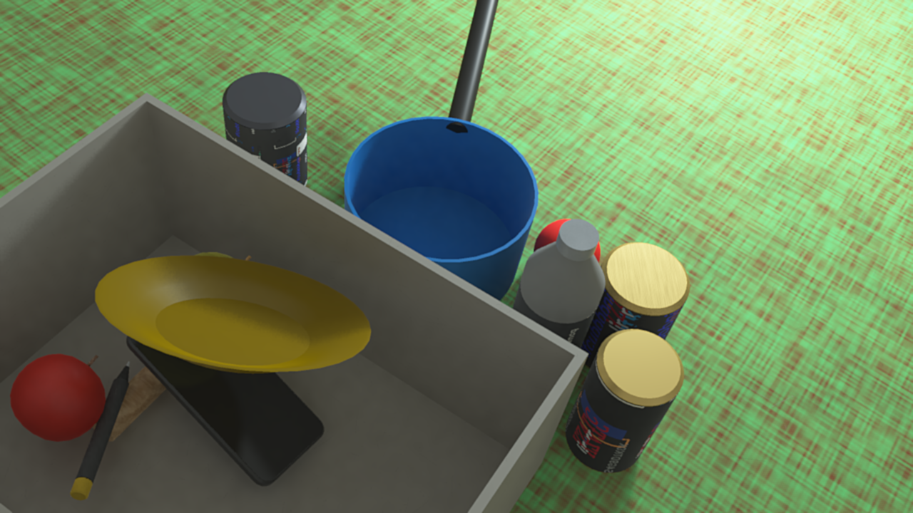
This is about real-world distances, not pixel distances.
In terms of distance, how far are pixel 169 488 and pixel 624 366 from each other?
0.357m

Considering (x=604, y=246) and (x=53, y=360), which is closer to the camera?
(x=53, y=360)

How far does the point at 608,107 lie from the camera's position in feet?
3.425

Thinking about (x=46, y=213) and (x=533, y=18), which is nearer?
(x=46, y=213)

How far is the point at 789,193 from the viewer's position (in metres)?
0.994

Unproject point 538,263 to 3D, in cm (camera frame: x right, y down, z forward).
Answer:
(6.3, 0.5, 72.0)

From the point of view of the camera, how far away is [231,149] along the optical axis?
711 millimetres

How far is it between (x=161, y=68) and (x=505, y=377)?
54.6 cm

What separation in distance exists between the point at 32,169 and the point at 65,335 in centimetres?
20.1

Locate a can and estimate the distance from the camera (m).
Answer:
(638, 294), 0.747 m

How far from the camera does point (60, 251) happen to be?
0.733 m

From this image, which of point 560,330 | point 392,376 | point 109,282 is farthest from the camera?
point 392,376

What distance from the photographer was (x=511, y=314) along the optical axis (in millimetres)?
647

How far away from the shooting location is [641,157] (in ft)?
3.285

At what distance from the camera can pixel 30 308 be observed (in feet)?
2.417

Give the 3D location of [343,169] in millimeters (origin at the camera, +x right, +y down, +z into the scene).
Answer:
(-114, -87, 940)

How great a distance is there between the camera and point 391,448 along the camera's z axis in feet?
2.483

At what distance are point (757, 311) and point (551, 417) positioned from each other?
1.130ft
